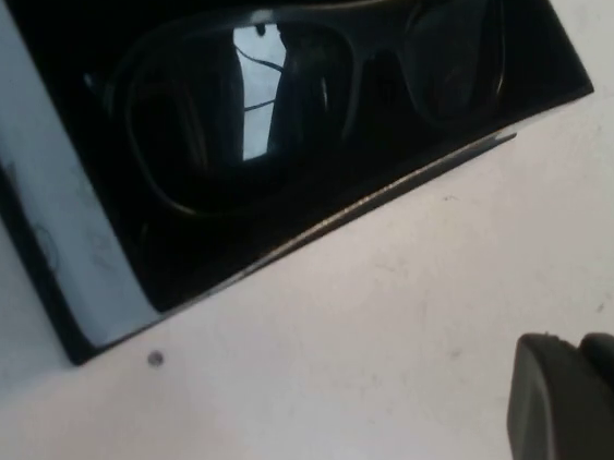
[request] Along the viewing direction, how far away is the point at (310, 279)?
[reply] 188 mm
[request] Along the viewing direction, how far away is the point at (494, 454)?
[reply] 198 mm
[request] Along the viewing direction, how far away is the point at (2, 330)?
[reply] 153 mm
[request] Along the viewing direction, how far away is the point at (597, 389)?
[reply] 84 mm
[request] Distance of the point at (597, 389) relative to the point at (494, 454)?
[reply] 125 mm
